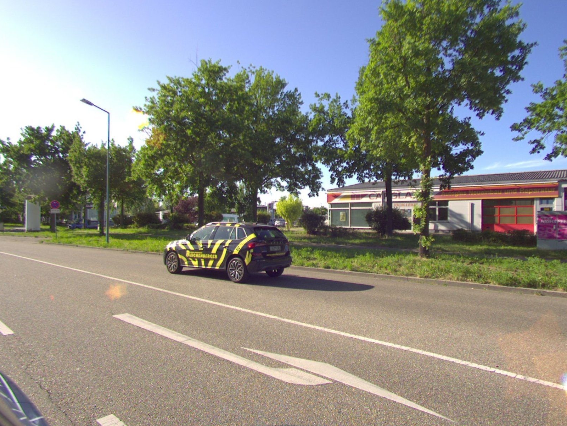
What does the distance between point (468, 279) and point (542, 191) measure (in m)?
21.8

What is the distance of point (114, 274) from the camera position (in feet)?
34.2

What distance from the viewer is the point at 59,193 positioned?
113ft

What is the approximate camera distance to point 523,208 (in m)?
26.5

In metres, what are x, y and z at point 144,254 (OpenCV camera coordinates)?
(-6.99, 2.00, 17.91)

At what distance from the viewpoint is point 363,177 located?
22.7m

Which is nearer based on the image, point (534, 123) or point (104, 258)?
point (104, 258)

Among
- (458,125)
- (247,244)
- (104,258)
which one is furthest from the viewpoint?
(104,258)

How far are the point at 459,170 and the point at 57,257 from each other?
20315 millimetres

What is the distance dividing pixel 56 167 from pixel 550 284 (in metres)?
37.1

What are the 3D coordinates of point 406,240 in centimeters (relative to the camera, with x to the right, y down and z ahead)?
(708, 156, 2025)

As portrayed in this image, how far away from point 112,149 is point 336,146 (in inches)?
675

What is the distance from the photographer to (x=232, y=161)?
17256 mm

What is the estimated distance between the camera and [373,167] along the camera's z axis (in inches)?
850

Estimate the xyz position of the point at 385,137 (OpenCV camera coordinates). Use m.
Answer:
(4.15, -2.95, 14.23)

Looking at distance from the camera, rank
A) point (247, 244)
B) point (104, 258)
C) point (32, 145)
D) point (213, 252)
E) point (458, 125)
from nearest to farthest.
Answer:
1. point (247, 244)
2. point (213, 252)
3. point (458, 125)
4. point (104, 258)
5. point (32, 145)

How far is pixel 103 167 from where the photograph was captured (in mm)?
27198

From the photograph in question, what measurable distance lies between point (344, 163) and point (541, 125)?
9.96 m

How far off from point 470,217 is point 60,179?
126 feet

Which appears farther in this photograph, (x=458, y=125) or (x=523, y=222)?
(x=523, y=222)

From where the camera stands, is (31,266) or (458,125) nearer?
(458,125)

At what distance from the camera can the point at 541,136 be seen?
1633 cm

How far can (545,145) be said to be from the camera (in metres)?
16.4
